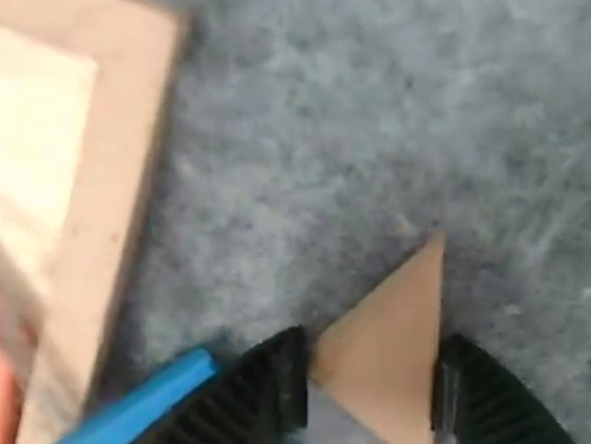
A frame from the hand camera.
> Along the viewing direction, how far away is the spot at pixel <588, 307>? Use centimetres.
11.3 centimetres.
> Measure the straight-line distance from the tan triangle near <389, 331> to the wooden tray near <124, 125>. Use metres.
0.055 metres.
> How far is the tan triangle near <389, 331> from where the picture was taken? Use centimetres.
11.2 centimetres.
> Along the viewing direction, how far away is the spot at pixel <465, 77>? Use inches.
4.1 inches.
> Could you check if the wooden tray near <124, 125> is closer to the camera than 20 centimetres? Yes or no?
Yes.
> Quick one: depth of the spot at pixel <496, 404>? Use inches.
4.0 inches.
